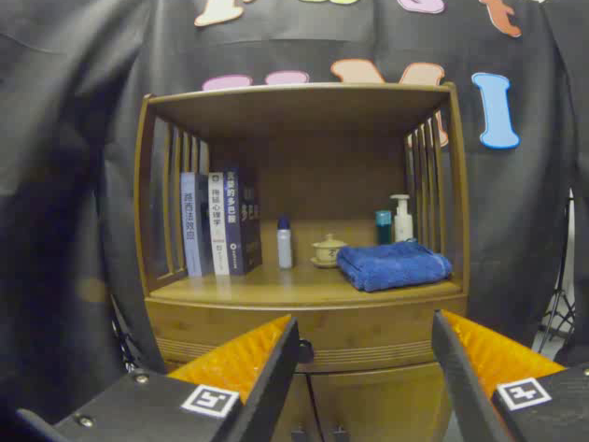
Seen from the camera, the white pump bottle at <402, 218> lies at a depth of 68 centimetres.
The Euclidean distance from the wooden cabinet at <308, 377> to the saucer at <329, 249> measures 32 centimetres.
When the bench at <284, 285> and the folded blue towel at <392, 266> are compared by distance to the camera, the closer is the folded blue towel.
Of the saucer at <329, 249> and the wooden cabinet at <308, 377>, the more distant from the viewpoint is the saucer.
